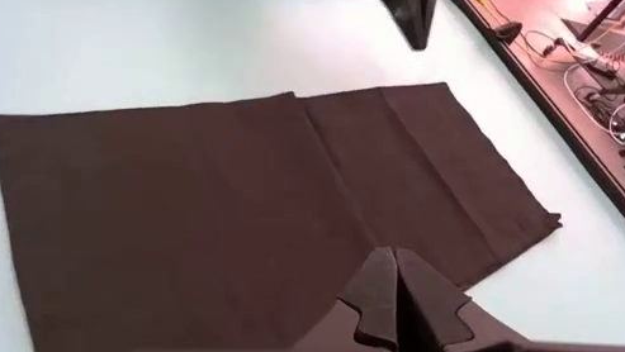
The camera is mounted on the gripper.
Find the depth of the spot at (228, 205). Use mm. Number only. 318
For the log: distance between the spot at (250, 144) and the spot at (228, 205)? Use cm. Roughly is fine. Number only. 7
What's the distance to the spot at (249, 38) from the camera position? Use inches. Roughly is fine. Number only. 19
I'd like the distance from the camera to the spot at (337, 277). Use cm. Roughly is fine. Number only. 30
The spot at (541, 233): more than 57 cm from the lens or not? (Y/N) N
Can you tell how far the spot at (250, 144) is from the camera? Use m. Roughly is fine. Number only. 0.37
